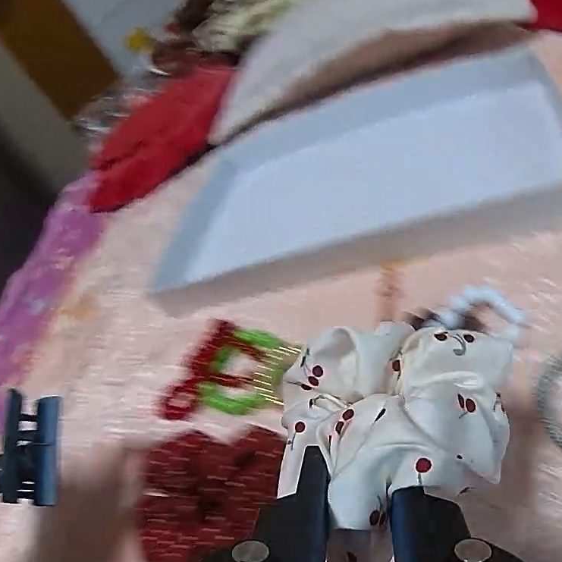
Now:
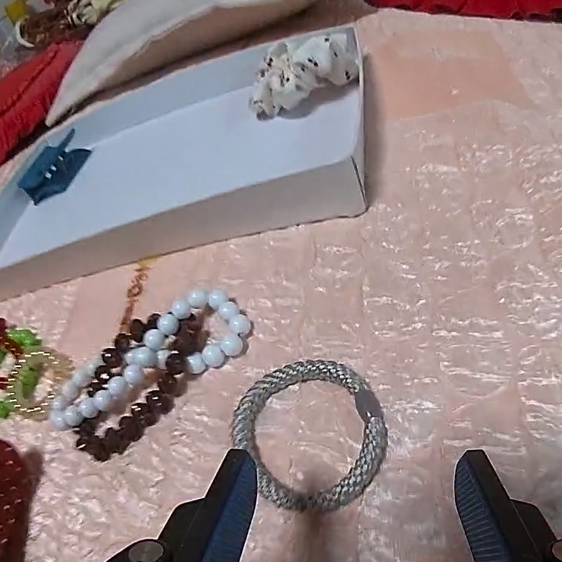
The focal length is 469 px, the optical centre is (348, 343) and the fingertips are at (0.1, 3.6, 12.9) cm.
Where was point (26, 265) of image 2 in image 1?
[242, 271]
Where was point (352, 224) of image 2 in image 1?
out of view
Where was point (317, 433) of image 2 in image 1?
out of view
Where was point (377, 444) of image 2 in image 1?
out of view
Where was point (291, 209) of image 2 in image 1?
[530, 218]
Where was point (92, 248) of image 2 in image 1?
[322, 254]
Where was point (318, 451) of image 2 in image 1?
out of view
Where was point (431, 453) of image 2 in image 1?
out of view
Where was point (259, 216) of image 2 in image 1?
[500, 224]
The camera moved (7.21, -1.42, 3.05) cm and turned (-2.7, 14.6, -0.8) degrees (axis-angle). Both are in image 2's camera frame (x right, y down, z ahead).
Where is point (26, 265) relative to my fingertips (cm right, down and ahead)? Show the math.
Match in image 1: (242, 271)
Lens distortion: too large to triangulate
Depth ≈ 24.6 cm
Right of the camera ≈ -20.7 cm
Down from the camera ≈ -5.0 cm
From the fingertips = (right, down, depth) - fingertips = (-20.7, -5.0, 24.6) - (0.1, 3.6, 12.9) = (-20.8, -8.6, 11.7) cm
Would the fingertips close on that exact spot? no
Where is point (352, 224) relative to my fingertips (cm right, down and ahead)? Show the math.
Match in image 1: out of view, so can't triangulate
Depth ≈ 22.2 cm
Right of the camera = (x - centre x) * depth / focal length = (352 - 348) * 22.2 / 469 = 0.2 cm
Down from the camera = (y - centre y) * depth / focal length = (224 - 343) * 22.2 / 469 = -5.6 cm
From the fingertips = (right, down, depth) - fingertips = (0.2, -5.6, 22.2) - (0.1, 3.6, 12.9) = (0.1, -9.2, 9.3) cm
Would the fingertips close on that exact spot? no
